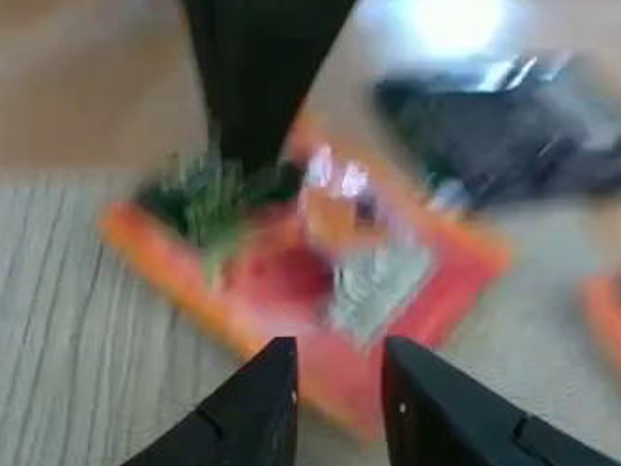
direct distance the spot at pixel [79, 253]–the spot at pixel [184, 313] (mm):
31
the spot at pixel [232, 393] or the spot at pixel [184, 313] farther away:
spot at pixel [184, 313]
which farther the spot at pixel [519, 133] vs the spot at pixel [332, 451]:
spot at pixel [519, 133]
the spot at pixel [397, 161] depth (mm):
171
